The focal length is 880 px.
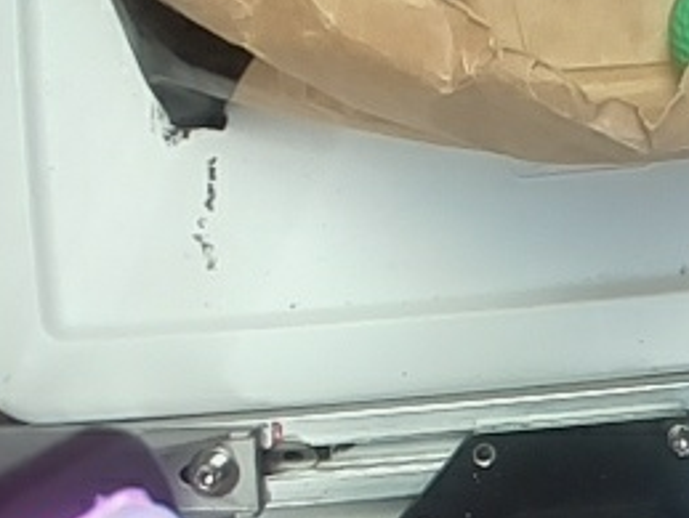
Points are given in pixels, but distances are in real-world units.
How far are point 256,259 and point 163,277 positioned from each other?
0.105ft

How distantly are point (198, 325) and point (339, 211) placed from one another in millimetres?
59

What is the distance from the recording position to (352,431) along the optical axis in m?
0.29

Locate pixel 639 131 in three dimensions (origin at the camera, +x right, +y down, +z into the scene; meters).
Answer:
(0.052, -0.022, 0.149)

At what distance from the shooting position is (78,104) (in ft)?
1.00

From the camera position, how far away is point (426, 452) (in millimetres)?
284

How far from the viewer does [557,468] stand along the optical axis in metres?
0.26

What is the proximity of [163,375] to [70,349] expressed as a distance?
0.03 meters

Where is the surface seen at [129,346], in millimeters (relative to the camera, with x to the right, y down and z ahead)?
(-70, 28, 302)

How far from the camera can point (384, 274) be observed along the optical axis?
0.930ft

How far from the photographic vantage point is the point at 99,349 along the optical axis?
0.30 meters

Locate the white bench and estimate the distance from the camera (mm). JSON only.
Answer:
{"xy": [554, 253], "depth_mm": 271}

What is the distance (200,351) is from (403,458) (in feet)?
0.24

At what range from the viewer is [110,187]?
11.92 inches

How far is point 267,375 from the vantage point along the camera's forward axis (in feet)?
0.96
